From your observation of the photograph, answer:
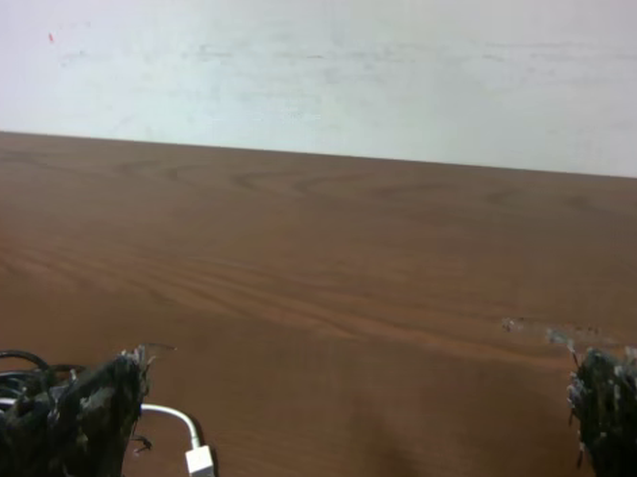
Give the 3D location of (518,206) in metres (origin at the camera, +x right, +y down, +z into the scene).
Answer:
(0.230, -0.037, 0.488)

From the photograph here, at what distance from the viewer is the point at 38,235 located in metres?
0.520

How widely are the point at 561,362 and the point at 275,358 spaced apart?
20.9cm

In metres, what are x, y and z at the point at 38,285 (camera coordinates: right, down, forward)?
(-0.268, 0.045, 0.437)

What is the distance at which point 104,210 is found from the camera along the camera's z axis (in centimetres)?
56.3

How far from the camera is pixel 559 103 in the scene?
51.5cm

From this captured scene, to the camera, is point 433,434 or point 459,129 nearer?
point 433,434

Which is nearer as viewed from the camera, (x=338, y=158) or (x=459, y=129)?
(x=459, y=129)

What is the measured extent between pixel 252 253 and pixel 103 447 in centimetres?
36.9

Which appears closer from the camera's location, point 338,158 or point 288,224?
point 288,224

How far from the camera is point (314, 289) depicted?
39.6 centimetres

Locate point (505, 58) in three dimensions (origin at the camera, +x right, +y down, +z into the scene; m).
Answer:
(0.225, -0.216, 0.511)

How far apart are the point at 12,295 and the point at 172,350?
0.635 ft

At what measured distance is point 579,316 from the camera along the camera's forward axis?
13.26 inches

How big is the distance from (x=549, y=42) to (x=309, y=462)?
0.505 m

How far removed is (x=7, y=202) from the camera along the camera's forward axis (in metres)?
0.605

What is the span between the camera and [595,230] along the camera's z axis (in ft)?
1.430

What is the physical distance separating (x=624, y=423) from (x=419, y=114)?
0.551 m

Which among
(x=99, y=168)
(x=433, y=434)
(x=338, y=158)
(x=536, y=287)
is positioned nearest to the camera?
(x=433, y=434)

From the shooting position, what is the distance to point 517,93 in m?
0.526

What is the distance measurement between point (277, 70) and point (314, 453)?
0.512m

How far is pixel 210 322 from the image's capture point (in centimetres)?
37.2

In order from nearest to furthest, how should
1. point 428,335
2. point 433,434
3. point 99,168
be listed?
point 433,434 < point 428,335 < point 99,168
